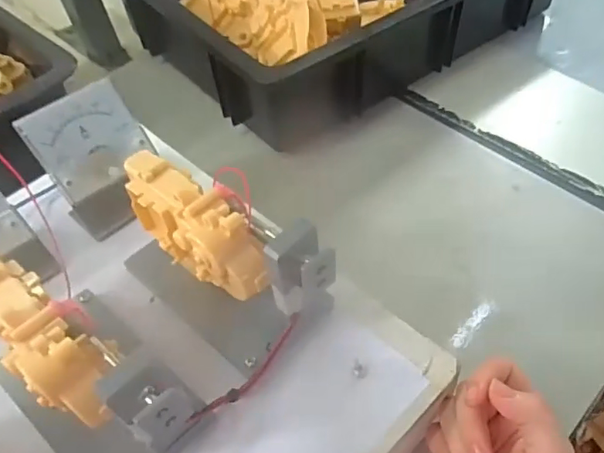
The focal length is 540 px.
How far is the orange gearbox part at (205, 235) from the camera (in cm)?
28.6
